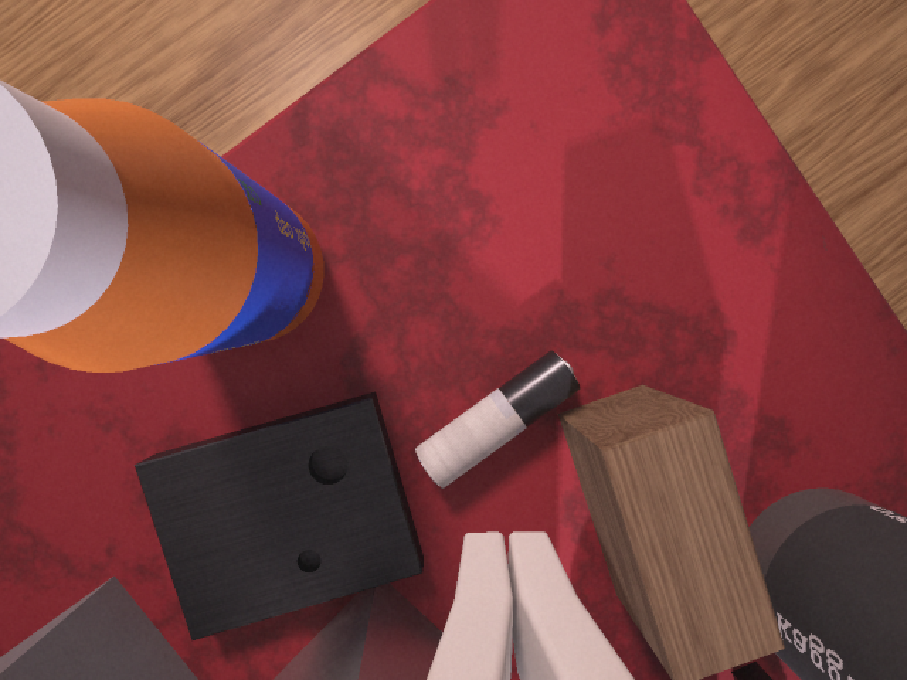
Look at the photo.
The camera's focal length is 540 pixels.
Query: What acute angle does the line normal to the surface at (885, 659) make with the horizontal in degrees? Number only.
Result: 0
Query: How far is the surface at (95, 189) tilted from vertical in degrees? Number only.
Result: 0
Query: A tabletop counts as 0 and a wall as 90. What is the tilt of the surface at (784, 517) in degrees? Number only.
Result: 90
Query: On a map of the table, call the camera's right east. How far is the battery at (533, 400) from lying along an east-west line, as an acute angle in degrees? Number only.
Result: 36
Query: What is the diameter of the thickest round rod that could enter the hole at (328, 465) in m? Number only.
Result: 0.01
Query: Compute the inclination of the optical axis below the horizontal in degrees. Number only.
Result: 86
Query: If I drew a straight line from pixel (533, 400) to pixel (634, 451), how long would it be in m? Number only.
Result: 0.03
